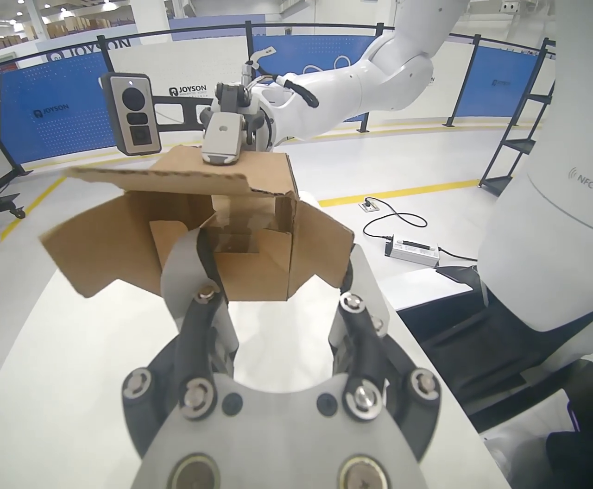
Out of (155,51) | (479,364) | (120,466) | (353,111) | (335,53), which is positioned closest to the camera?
(120,466)

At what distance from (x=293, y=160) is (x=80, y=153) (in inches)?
102.32

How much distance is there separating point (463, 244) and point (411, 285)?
39.08 inches

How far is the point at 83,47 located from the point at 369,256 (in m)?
3.274

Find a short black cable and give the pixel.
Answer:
(305,92)

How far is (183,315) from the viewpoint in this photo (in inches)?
3.57

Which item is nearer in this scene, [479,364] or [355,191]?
[479,364]

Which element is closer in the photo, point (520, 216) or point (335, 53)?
point (520, 216)

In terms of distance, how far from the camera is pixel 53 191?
207.6cm

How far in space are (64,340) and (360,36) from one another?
3.475 m

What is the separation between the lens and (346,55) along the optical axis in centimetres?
244.3

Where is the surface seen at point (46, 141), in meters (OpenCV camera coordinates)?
(-2.738, -1.248, 2.322)

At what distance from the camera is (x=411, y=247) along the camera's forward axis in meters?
1.239

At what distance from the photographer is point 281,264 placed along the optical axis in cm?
13.2

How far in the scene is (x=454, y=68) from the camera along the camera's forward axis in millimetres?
2747

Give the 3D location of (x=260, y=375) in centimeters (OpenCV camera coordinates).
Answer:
(-3.0, 16.5, 28.6)

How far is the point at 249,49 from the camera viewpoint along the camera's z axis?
2237 millimetres

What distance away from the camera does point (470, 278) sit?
696 mm
